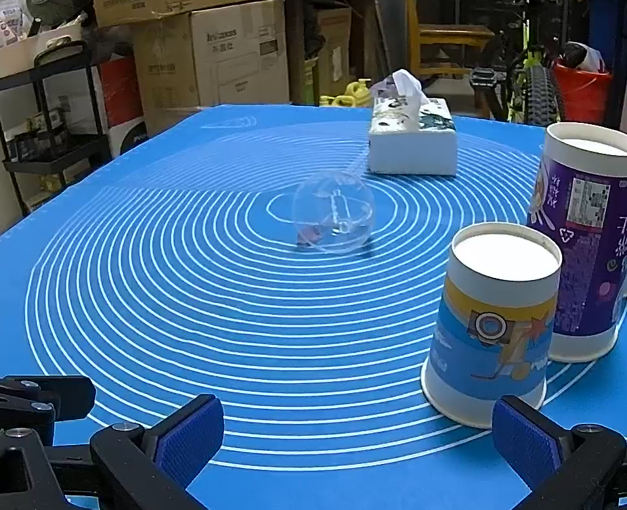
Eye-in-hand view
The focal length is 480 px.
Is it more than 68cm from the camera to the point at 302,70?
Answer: Yep.
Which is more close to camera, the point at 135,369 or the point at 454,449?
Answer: The point at 454,449.
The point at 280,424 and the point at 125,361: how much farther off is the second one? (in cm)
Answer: 5.0cm.
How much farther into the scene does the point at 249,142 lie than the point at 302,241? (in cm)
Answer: 23.8cm.
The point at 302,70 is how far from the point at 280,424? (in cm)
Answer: 148.0cm.
